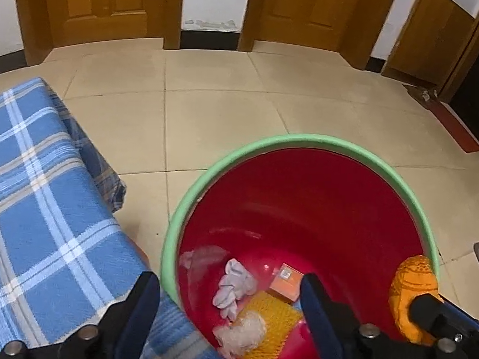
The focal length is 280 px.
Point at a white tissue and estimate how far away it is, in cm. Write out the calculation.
Pixel: (237, 284)
Endpoints: (218, 308), (246, 270)
Span in pixels = sqrt((246 - 218)^2 + (308 - 270)^2) = 47 px
Real span: about 6.9 cm
Distance = focal length * real span / span in pixels = 280 * 6.9 / 47 = 41.1 cm
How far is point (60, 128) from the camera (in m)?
0.20
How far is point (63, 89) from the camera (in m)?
1.12
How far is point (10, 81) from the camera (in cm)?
113.1
